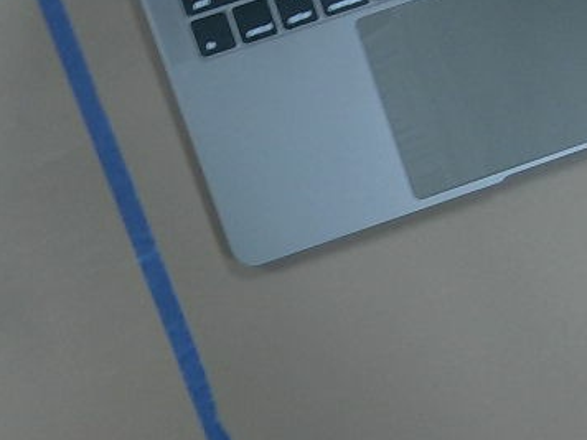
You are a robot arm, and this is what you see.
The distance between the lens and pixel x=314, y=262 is 0.34 meters.
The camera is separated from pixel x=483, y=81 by 0.34 meters.
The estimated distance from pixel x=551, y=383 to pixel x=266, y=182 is 0.16 meters.
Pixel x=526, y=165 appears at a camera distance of 0.35 meters.
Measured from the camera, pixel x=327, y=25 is 0.34 meters away.
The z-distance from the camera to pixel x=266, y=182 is 0.34 meters.
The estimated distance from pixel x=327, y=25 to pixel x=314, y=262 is 0.11 meters.
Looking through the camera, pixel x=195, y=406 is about 0.34 meters away.
